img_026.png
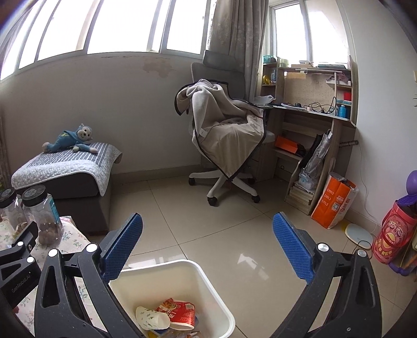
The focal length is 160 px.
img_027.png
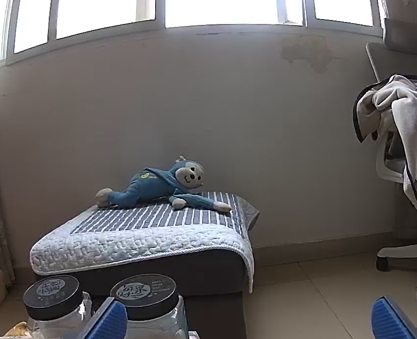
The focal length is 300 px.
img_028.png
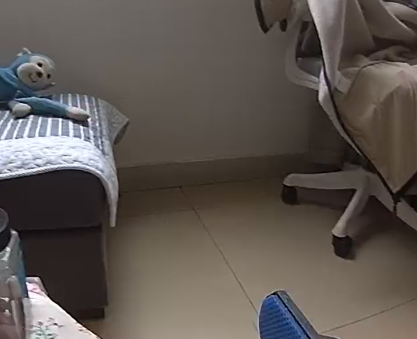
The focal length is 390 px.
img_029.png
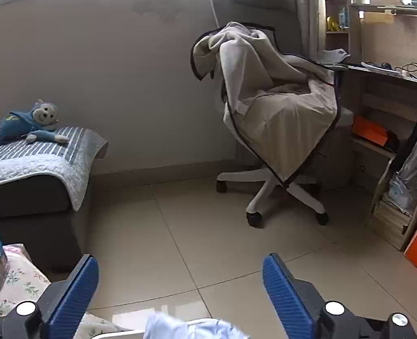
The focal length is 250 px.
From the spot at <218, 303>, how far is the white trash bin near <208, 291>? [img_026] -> roughly 3.9 cm
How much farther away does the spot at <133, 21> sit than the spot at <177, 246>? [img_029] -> roughly 14.3 cm
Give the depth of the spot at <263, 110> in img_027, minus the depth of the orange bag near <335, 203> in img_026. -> 44.6 cm
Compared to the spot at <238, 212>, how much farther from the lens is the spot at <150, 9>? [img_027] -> roughly 28.1 cm
